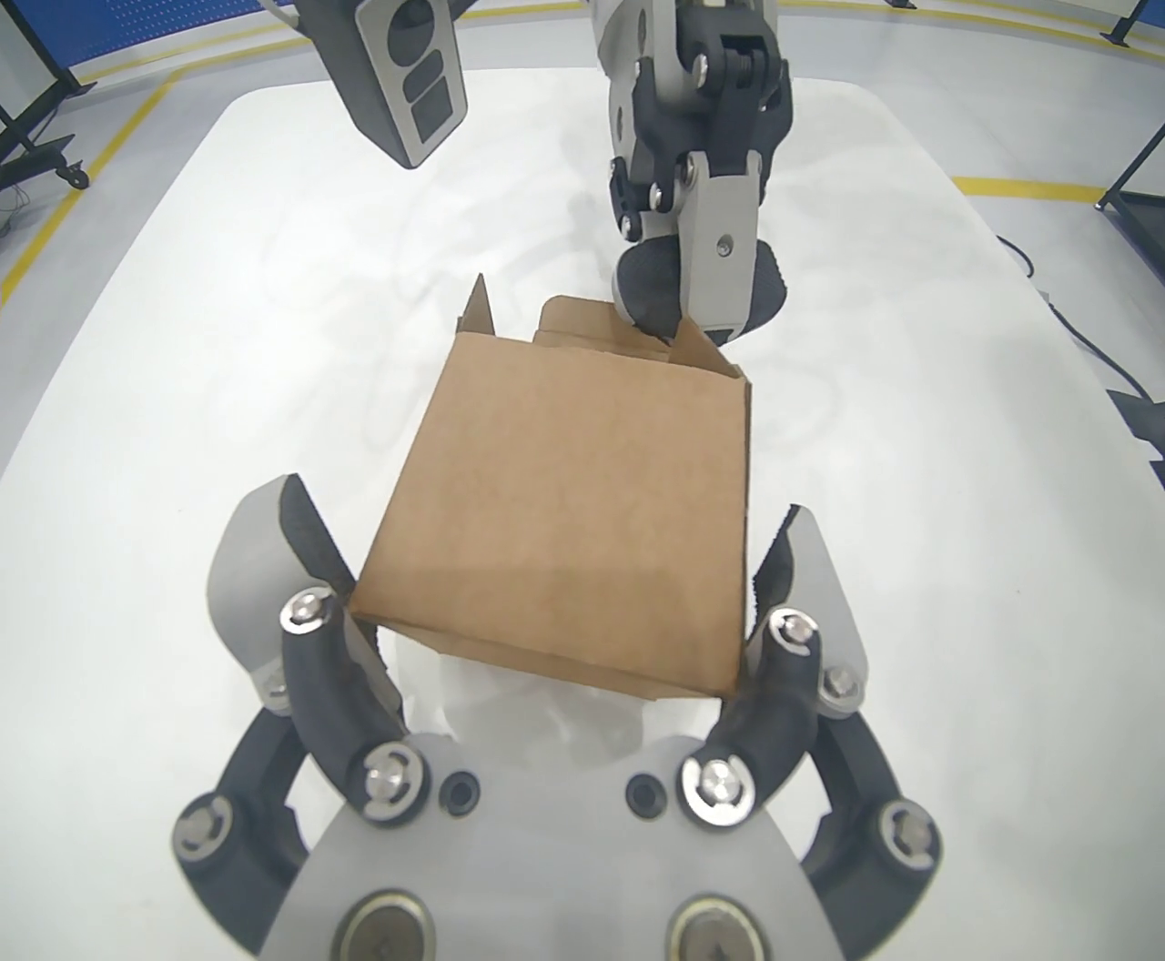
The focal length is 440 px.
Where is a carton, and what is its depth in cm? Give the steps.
Pixel: (564, 521)
Edge pixels: (409, 452), (745, 526)
Span in the image = sqrt((745 - 409)**2 + (526 - 452)**2) = 344 px
True span ~ 7.9 cm
Distance from the camera = focal length * true span / span in the image = 440 * 7.9 / 344 = 10.1 cm
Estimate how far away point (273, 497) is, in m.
0.092
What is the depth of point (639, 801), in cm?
5.7
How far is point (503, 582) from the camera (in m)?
0.090
